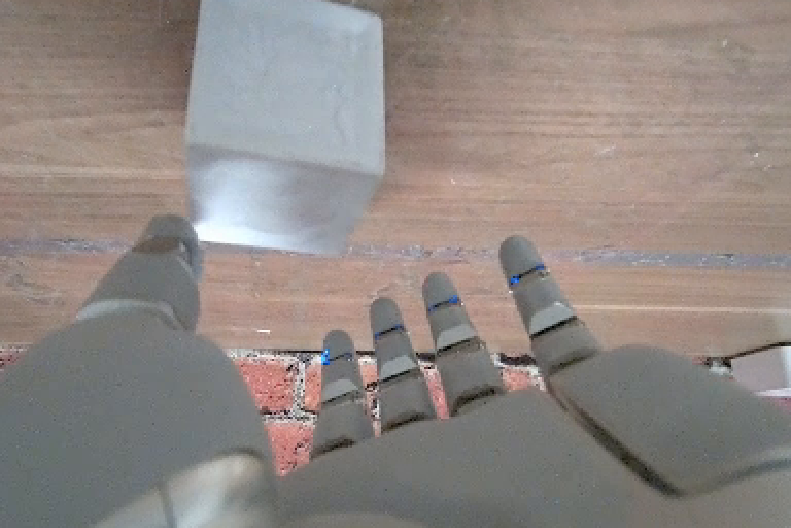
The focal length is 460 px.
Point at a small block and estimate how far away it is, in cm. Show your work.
Pixel: (289, 116)
Endpoints: (189, 105), (383, 124)
Size in the image = √((383 − 189)² + (124 − 105)²) = 195 px
Actual size ≈ 5.2 cm
Depth = focal length × actual size / size in the image = 460 × 5.2 / 195 = 12.3 cm
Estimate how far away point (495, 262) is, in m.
0.311
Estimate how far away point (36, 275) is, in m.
0.334
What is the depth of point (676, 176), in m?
0.218
